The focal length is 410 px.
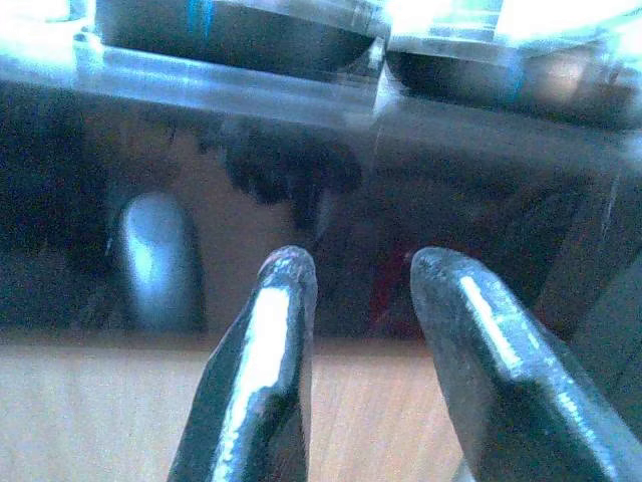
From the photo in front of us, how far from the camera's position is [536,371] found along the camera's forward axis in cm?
5.6

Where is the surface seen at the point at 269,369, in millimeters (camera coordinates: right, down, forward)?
(-7, 20, 57)

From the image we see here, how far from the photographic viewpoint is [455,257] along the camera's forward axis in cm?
8.1

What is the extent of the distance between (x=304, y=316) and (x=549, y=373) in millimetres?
37

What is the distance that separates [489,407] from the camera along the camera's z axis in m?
0.06

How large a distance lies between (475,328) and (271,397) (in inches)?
1.32

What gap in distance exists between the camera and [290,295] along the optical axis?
0.224 ft

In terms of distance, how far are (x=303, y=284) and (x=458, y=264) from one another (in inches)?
1.18

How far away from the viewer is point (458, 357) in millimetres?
69

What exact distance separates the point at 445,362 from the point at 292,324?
33mm

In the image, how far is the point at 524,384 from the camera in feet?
0.18

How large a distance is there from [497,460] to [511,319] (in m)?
0.02

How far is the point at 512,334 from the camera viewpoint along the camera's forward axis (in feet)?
0.20

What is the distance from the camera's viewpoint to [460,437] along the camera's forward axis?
7.4 cm

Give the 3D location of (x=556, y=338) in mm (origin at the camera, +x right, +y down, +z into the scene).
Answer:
(37, 17, 62)

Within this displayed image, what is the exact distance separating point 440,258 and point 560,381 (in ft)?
0.11

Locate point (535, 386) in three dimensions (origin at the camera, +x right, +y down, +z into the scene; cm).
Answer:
(3.0, 2.1, 5.5)

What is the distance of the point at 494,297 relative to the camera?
0.217 feet
